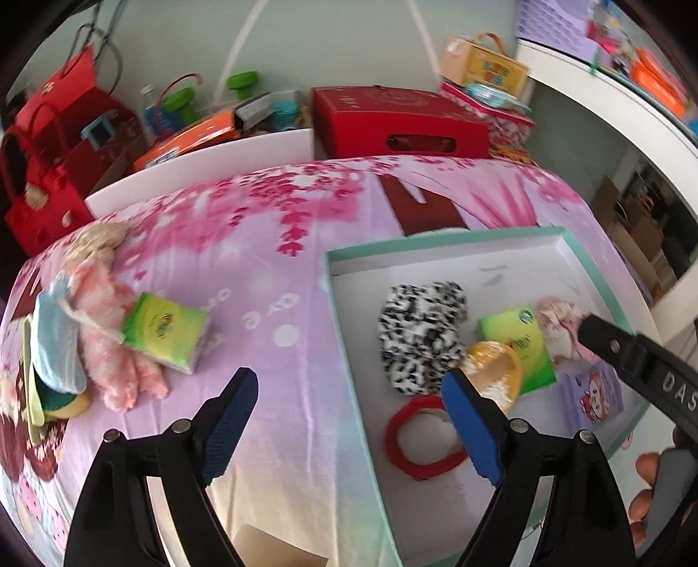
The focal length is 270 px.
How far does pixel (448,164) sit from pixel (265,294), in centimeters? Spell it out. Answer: thirty-two centimetres
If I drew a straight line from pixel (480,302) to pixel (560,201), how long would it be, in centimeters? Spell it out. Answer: thirty-two centimetres
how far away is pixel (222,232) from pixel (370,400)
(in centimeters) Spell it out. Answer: twenty-one centimetres
